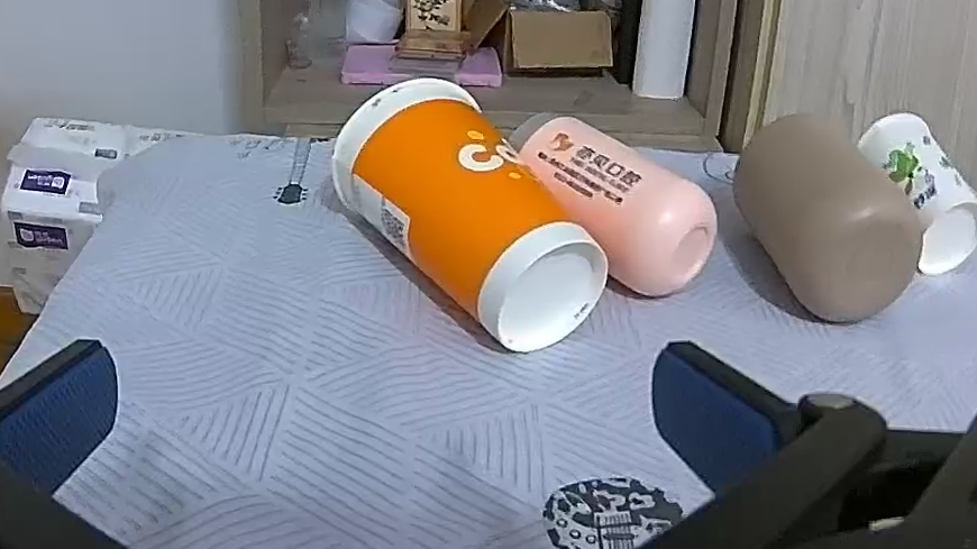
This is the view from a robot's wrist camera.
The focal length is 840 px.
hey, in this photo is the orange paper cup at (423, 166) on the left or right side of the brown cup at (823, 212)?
left
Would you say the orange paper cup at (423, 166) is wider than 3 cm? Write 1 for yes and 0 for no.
1
